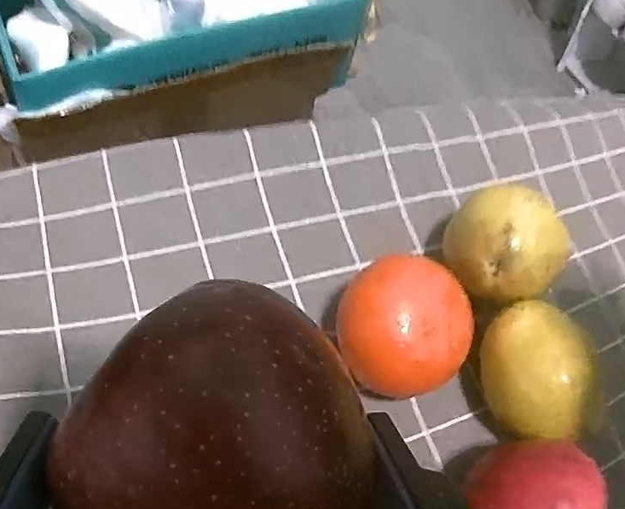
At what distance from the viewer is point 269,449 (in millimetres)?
82

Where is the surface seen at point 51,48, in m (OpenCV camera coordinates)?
(-0.235, -0.199, 0.420)

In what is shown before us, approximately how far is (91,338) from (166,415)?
0.172 metres

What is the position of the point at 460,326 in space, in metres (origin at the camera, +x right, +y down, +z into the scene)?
(0.068, 0.031, 0.230)

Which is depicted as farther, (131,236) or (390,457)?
(131,236)

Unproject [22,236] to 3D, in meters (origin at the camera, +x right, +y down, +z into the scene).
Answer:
(-0.151, -0.011, 0.244)

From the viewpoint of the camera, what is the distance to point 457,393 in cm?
26.8

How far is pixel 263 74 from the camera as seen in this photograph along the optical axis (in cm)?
48.7

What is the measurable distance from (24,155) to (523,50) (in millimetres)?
1207

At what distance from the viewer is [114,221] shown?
10.45 inches

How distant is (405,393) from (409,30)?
3.568ft

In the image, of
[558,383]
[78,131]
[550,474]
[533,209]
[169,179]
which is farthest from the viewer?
[78,131]

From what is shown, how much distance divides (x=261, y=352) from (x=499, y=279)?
0.188 metres

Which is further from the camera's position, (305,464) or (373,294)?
(373,294)

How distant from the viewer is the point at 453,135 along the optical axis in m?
0.341

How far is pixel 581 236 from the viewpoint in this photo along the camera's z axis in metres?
0.343

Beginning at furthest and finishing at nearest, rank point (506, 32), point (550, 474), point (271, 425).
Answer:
point (506, 32) > point (550, 474) > point (271, 425)

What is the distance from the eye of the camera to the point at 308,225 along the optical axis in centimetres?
29.6

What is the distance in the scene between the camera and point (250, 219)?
0.944 feet

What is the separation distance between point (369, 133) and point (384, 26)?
92.3 cm

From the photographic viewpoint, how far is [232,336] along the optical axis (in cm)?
9.0

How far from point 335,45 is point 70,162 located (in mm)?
327

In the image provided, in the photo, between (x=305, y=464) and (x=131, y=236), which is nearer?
(x=305, y=464)
